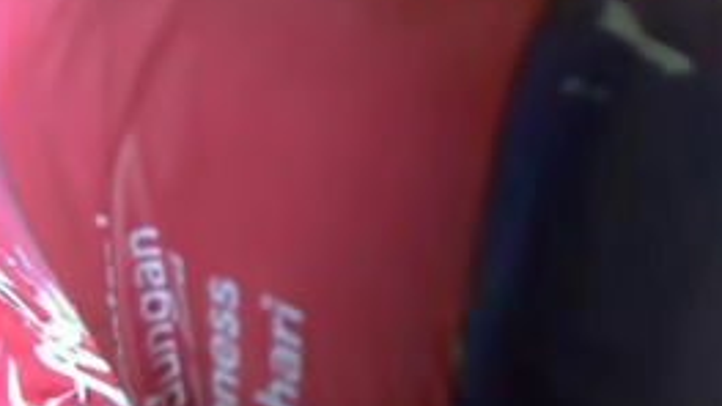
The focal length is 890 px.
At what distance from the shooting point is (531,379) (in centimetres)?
6.5

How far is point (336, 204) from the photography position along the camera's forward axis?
0.065m

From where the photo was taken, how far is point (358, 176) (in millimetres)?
65

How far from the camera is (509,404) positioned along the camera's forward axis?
0.212 feet

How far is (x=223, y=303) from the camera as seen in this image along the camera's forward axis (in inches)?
2.65

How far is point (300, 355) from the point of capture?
0.214 ft

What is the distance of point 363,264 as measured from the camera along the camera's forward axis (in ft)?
0.212

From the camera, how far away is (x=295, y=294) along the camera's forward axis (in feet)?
0.215
